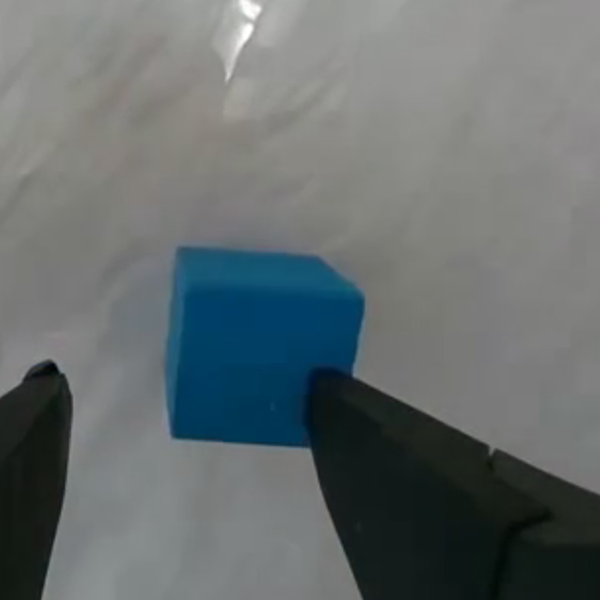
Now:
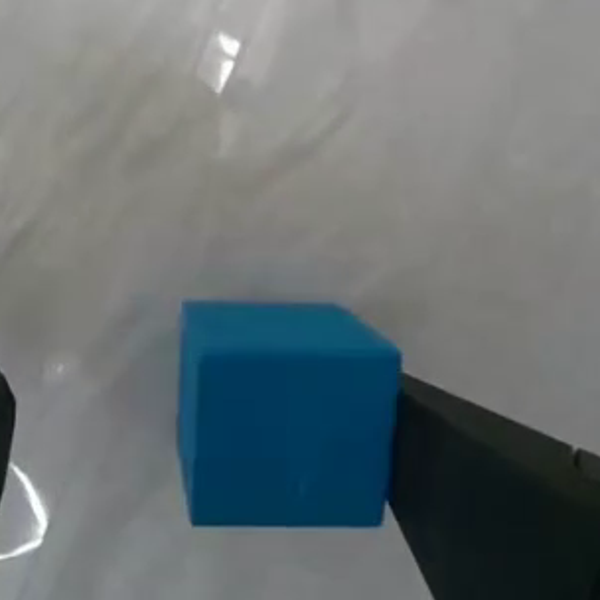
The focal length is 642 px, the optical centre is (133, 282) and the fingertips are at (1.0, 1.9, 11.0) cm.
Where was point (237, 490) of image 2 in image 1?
[215, 410]
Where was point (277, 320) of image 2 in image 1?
[257, 264]
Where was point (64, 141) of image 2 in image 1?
[73, 96]
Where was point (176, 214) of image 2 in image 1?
[175, 167]
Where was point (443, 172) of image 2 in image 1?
[424, 140]
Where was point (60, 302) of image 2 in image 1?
[62, 245]
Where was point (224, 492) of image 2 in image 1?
[203, 411]
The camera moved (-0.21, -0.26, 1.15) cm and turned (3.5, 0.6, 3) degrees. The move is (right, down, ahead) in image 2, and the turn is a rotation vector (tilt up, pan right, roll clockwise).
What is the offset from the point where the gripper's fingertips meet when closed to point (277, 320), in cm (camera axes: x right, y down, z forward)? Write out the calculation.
In image 1: (257, 264)
Lens distortion: small
With the camera's turn undone = (257, 264) rotated by (-3.5, -0.6, -3) degrees = (250, 297)
Shift in x = 250 − 277 = -27 px
Pixels from centre = 250 − 133 = 117 px
Depth = (focal length × move right − pixels from centre × move ahead) / shift = (642 × (-0.21) − 117 × 1.15) / (-27) = (-134.82 − 134.55) / (-27) = -269.37 / (-27) = 10.0 cm
Right of the camera = (x − centre x) × depth / focal length = (277 − 133) × 10.0 / 642 = 2.2 cm
Down from the camera = (y − centre y) × depth / focal length = (320 − 282) × 10.0 / 642 = 0.6 cm
From the fingertips = (right, down, depth) − fingertips = (2.2, 0.6, 10.0) − (1.0, 1.9, 11.0) = (1.2, -1.3, -1.0) cm
If I closed now, would that point be between the fingertips? maybe
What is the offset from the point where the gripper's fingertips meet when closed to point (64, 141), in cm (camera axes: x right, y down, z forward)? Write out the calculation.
In image 1: (73, 96)
Lens distortion: small
With the camera's turn undone = (73, 96) rotated by (-3.5, -0.6, -3) degrees = (59, 141)
Shift in x = 59 − 64 = -5 px, too small to triangulate
Estimated depth ≈ 11.1 cm
Right of the camera = (x − centre x) × depth / focal length = (64 − 133) × 11.1 / 642 = -1.2 cm
Down from the camera = (y − centre y) × depth / focal length = (141 − 282) × 11.1 / 642 = -2.4 cm
From the fingertips = (right, down, depth) − fingertips = (-1.2, -2.4, 11.1) − (1.0, 1.9, 11.0) = (-2.2, -4.3, 0.1) cm
If I closed now, would that point be between the fingertips? no
